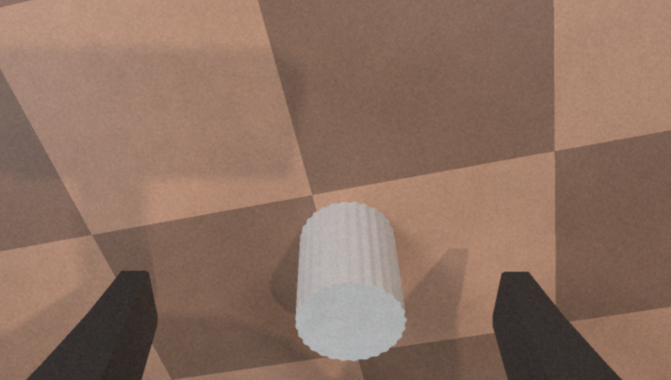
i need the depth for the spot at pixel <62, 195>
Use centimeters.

Estimated at 13.8 cm.

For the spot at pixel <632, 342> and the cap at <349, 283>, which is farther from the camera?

The spot at pixel <632, 342> is the farther one.

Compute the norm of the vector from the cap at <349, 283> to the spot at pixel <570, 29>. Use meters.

About 0.064 m, straight-line.

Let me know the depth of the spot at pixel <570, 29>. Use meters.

The depth is 0.118 m.

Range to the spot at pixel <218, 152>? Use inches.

I'd estimate 5.2 in.

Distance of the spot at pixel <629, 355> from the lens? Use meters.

Close to 0.170 m.

